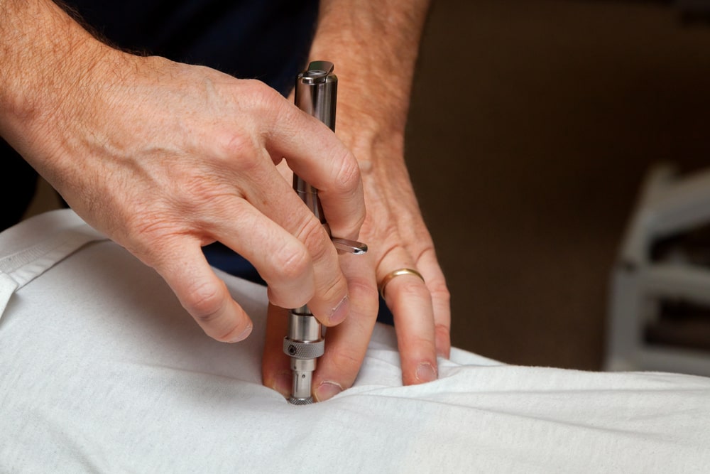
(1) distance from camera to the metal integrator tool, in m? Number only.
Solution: 0.646
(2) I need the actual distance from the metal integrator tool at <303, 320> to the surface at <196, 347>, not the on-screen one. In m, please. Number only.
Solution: 0.061
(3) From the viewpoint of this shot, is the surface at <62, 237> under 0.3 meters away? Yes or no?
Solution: No.
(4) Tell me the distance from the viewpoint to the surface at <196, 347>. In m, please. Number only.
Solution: 0.656
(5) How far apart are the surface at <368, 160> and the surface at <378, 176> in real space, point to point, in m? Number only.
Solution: 0.013
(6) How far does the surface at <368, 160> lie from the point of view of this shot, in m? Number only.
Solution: 0.824
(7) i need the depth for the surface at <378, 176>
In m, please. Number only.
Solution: 0.829
